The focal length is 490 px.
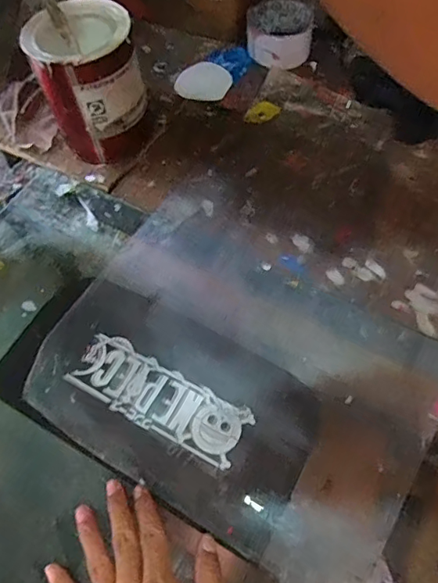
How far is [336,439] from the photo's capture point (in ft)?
1.364

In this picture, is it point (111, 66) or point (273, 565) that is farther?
point (111, 66)

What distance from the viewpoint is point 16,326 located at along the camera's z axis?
483mm

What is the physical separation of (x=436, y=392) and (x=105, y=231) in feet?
1.188

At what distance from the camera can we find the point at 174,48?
2.244 feet

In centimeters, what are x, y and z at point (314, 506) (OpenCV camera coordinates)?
(7.3, 16.7, 38.9)

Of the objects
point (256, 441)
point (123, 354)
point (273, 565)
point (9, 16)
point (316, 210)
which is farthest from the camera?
point (9, 16)

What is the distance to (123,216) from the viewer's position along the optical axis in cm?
54.2

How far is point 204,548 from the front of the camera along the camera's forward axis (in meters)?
0.370

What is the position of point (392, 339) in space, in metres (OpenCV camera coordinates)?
(0.158, 0.043, 0.454)

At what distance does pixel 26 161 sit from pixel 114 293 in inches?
9.08

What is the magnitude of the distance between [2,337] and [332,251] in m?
0.337

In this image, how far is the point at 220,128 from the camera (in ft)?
1.967

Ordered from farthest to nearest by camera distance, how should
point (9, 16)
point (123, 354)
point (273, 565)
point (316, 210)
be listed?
point (9, 16) → point (316, 210) → point (123, 354) → point (273, 565)

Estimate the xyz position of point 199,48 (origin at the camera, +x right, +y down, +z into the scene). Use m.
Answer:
(-0.028, -0.339, 0.677)

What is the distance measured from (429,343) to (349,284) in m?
0.090

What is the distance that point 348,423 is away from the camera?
1.384 ft

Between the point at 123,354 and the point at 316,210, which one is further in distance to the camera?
the point at 316,210

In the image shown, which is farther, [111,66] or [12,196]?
[12,196]

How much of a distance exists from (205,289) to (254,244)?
2.89 inches

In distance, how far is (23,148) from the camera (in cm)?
59.0

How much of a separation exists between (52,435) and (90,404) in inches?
1.58

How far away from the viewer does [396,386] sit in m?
0.433
